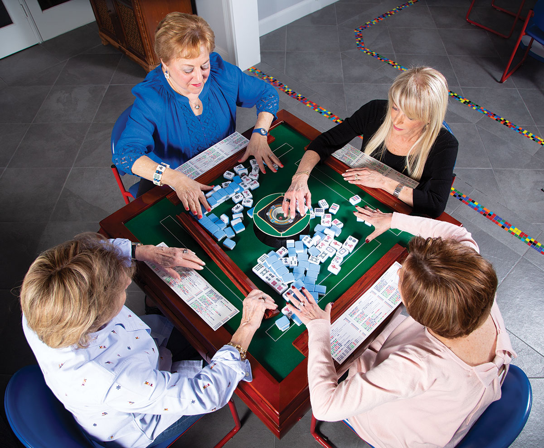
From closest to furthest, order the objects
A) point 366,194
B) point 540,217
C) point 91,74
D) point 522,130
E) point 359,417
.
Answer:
point 359,417, point 366,194, point 540,217, point 522,130, point 91,74

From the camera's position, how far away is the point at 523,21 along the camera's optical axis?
563 cm

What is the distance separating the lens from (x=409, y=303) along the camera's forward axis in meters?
1.36

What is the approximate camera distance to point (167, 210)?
2135 mm

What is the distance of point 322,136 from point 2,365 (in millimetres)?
2670

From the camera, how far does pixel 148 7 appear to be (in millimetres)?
4242

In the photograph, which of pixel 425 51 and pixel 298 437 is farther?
pixel 425 51

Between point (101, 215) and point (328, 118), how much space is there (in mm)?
2566

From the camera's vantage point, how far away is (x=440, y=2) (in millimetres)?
6086

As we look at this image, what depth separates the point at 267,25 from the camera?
5422mm

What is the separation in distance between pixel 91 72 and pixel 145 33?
1019 millimetres

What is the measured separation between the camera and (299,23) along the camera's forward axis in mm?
5648

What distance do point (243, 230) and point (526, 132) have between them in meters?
3.72

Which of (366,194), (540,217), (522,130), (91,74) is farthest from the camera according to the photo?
(91,74)

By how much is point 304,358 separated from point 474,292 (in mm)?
712

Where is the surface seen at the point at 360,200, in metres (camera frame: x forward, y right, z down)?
(2.15, 0.50, -0.13)

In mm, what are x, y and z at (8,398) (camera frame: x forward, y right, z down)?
(1403, -971, 646)

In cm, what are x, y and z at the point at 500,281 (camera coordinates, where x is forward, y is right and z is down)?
(304, 182, 46)

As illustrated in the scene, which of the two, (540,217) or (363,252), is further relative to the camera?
(540,217)

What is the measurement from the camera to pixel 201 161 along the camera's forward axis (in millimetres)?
2340

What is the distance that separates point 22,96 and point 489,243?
5345 mm

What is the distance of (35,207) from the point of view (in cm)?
353

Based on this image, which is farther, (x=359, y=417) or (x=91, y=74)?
(x=91, y=74)
